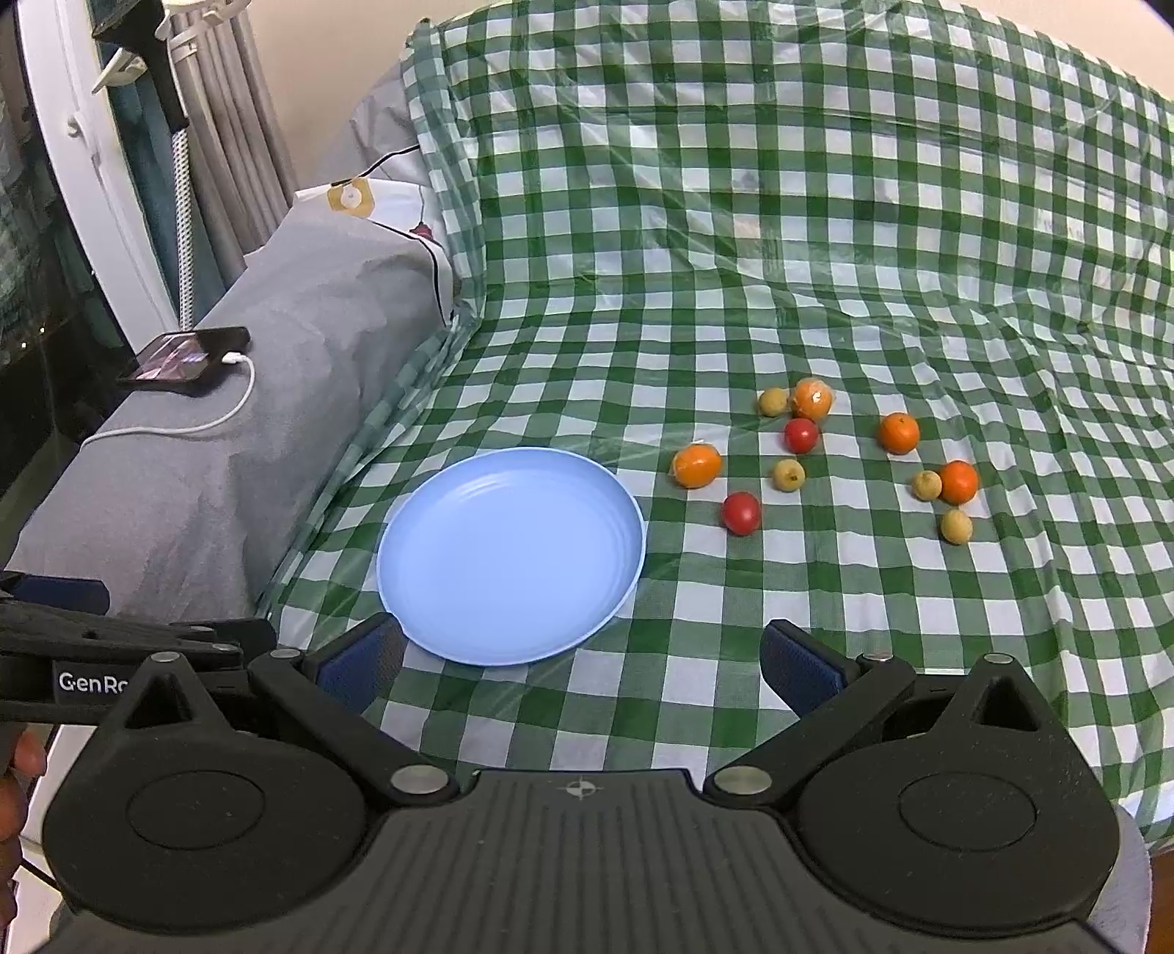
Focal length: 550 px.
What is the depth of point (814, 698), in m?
0.098
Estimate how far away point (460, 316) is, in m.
0.620
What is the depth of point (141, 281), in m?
0.781
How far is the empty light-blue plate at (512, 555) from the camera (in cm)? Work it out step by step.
True size ≈ 19.7 cm
Edges: (379, 591), (644, 522)
Apparent size = √((644 − 379)² + (591 − 522)²) = 274 px
Depth = focal length × true size ÷ apparent size = 550 × 19.7 ÷ 274 = 39.5 cm
